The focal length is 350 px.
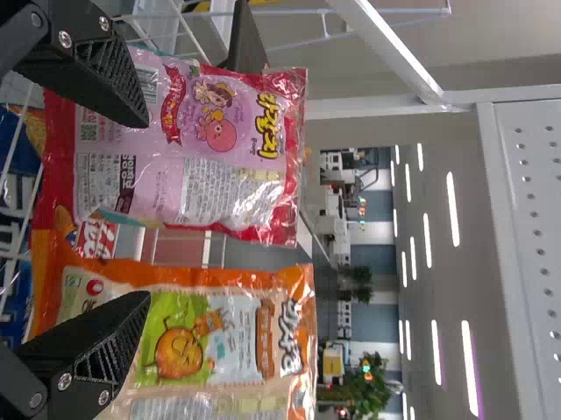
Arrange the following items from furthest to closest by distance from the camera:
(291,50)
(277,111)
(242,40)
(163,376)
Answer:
(291,50) → (242,40) → (277,111) → (163,376)

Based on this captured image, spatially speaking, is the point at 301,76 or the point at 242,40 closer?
the point at 301,76

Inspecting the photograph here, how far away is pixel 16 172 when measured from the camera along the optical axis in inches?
10.79

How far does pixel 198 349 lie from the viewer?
0.240m

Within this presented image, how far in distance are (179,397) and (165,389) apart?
12 millimetres

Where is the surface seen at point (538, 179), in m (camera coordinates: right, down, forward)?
(0.216, -0.024, 0.291)

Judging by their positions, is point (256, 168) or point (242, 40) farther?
point (242, 40)

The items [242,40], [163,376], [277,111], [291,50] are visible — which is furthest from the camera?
[291,50]

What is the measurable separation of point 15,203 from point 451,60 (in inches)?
76.33

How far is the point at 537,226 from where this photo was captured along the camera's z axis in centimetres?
28.1

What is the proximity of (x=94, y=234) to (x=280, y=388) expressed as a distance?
21.8 cm

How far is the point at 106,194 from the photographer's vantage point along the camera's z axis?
24.4cm

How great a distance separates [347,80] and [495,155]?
1.713 meters

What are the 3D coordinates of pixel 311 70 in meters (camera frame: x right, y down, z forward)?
(0.151, -0.768, 1.915)

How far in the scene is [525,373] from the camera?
0.253 meters

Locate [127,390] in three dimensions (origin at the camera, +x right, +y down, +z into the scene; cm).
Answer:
(-10.0, 11.7, 21.9)

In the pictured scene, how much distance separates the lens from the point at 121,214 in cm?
25.5

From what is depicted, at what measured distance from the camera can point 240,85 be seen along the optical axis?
0.293 metres

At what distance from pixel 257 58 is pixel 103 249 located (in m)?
1.281

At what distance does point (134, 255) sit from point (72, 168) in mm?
139

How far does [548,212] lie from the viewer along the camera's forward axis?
0.282 meters

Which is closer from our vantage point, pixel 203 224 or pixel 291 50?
pixel 203 224

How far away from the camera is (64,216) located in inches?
9.65
